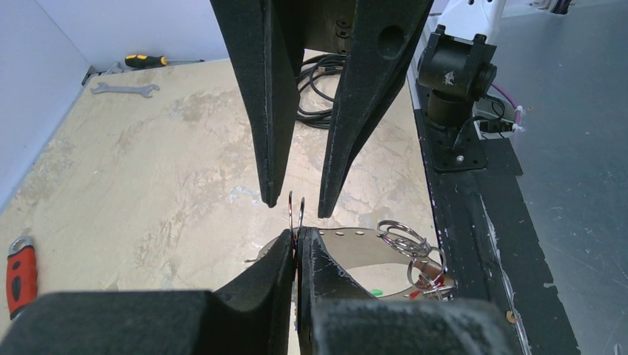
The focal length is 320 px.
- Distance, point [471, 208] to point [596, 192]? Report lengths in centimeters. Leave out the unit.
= 15.3
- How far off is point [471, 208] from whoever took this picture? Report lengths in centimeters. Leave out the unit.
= 41.1
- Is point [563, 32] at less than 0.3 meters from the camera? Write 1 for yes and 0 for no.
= 0
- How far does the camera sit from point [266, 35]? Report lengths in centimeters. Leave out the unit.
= 9.9
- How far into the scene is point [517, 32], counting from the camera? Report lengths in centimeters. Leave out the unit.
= 58.4
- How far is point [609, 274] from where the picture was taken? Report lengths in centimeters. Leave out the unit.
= 34.2
